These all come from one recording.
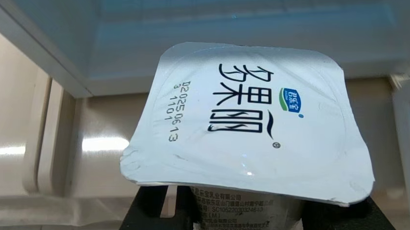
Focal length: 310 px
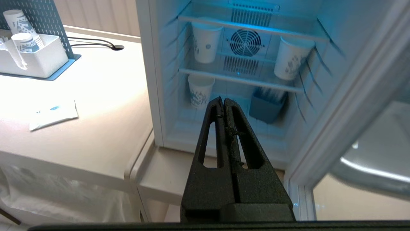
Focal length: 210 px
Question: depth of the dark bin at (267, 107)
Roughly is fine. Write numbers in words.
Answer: five hundred fifty-four millimetres

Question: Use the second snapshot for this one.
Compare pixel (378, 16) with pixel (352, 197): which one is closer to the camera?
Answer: pixel (378, 16)

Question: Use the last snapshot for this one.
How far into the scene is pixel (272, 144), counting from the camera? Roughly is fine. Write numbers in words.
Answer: five hundred forty-one millimetres

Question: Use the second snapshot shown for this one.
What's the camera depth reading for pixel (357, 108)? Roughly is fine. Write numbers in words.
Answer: two hundred eighty millimetres

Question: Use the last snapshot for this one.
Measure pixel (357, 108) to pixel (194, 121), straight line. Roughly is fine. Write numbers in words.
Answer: three hundred eighty millimetres

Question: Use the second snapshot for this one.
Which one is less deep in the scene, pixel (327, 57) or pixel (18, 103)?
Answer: pixel (327, 57)

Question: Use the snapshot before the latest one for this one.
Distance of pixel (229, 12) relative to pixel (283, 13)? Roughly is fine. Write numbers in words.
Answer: fifty-five millimetres

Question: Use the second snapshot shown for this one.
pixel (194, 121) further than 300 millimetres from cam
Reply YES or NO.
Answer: YES

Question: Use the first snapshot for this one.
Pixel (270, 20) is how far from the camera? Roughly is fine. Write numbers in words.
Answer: three hundred twenty-two millimetres

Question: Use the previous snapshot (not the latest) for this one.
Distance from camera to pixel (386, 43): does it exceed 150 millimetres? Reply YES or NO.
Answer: YES

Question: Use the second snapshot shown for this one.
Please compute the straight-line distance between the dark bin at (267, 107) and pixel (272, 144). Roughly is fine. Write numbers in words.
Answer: ninety-nine millimetres

